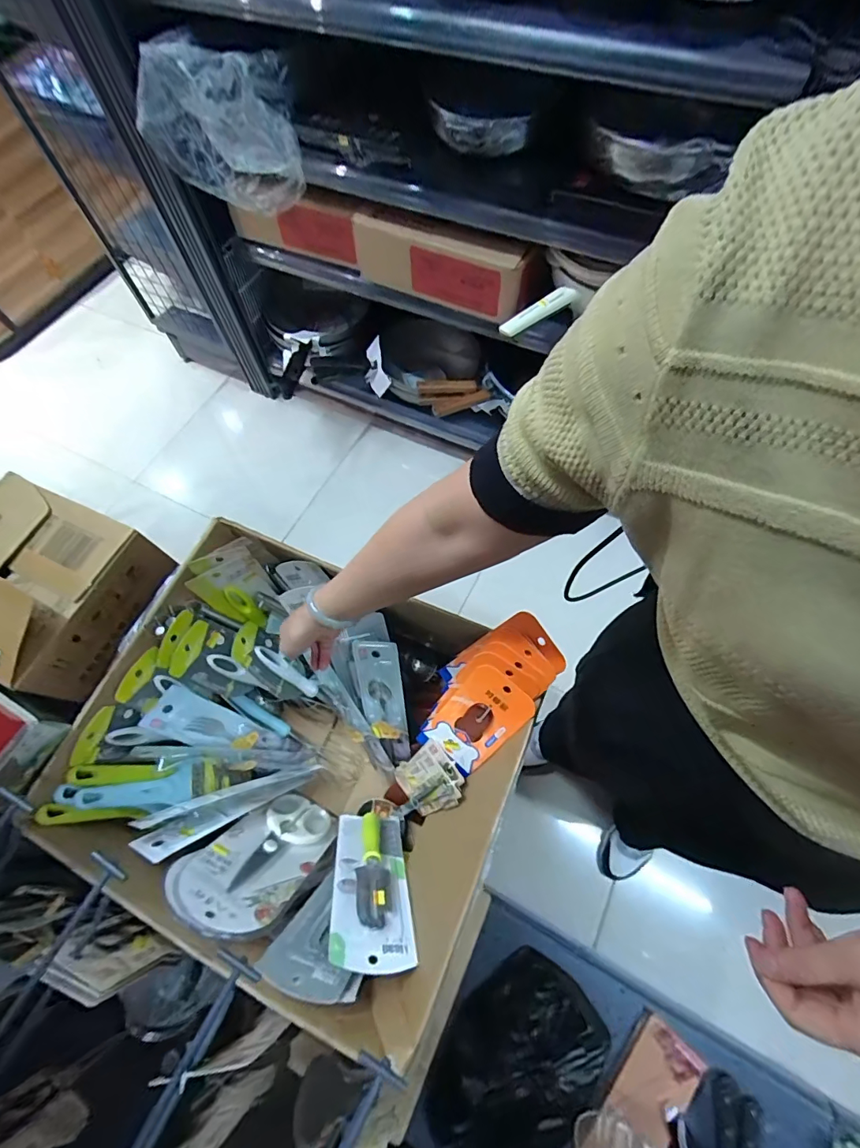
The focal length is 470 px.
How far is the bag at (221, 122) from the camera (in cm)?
105.8
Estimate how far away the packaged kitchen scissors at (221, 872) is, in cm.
60.6
